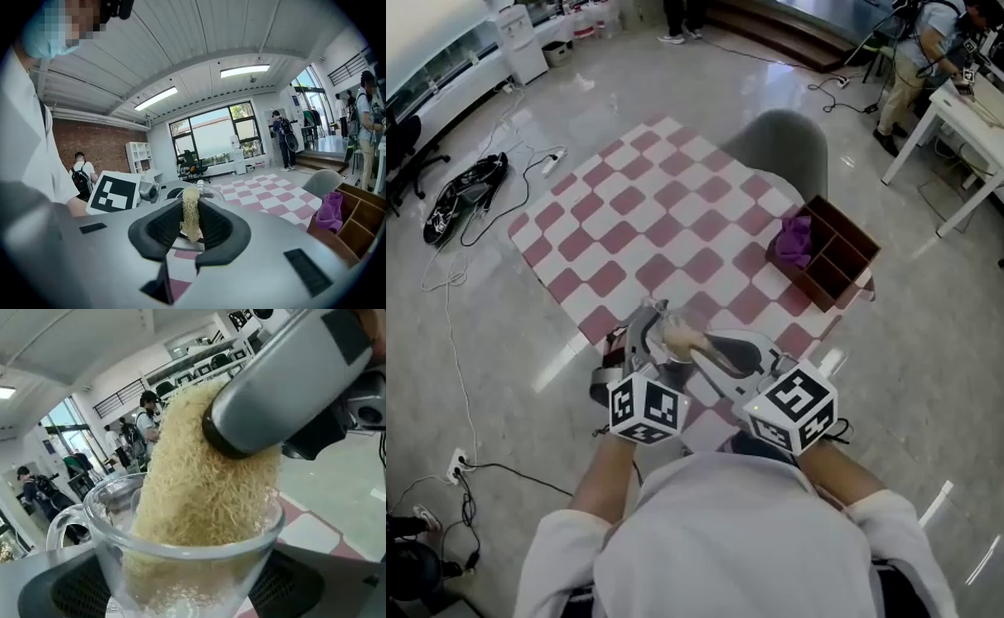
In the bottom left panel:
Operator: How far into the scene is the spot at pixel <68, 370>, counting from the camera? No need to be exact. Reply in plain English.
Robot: The spot at pixel <68, 370> lies at roughly 2.2 meters from the camera.
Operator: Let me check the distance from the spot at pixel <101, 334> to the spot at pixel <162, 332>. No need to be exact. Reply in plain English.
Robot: The spot at pixel <162, 332> lies at a distance from the spot at pixel <101, 334> of about 1.2 meters.
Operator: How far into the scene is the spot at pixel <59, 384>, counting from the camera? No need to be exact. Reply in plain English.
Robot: The camera's distance to the spot at pixel <59, 384> comes out to 2.1 meters.
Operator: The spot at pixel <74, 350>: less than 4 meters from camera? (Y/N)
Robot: Y
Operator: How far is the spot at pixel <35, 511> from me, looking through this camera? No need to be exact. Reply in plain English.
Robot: Looking through the camera, the spot at pixel <35, 511> is about 2.0 meters away.
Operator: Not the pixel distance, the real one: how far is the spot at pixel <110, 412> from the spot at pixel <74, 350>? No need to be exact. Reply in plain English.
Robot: From the spot at pixel <110, 412> to the spot at pixel <74, 350> it is 5.8 meters.
